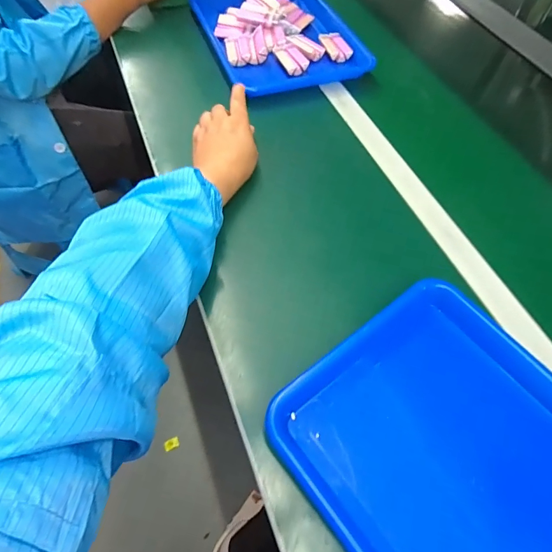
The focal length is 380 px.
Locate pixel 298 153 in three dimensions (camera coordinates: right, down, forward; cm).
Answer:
(3.3, -18.0, 54.9)

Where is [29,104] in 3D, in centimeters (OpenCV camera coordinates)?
(-48.5, -33.8, 73.8)

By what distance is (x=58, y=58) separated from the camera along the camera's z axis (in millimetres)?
624

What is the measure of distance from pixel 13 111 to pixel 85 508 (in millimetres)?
801

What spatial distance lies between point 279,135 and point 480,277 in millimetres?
334

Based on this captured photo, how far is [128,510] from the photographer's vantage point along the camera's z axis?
0.904m

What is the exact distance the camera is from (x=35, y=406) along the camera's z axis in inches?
7.89

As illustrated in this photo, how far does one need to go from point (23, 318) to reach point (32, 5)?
98.1cm

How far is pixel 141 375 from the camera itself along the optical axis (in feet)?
0.907

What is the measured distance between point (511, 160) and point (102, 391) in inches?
27.13

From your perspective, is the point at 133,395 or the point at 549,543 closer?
the point at 133,395

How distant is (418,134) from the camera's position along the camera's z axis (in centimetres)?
69.9

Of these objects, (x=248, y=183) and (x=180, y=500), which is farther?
(x=180, y=500)

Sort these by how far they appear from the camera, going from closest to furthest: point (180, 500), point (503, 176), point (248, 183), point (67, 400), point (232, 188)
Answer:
point (67, 400), point (232, 188), point (248, 183), point (503, 176), point (180, 500)

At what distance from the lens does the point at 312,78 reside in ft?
2.057

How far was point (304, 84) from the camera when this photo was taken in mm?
616

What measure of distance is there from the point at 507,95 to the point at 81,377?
1.897 metres

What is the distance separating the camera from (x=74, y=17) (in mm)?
627

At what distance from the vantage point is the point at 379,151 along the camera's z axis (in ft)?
1.805

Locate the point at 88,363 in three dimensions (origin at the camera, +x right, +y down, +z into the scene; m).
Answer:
(-0.111, 0.052, 0.228)

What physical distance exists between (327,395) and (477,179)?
1.690 feet

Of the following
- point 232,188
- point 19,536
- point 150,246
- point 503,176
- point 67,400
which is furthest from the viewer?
point 503,176

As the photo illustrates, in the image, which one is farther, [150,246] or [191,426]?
[191,426]
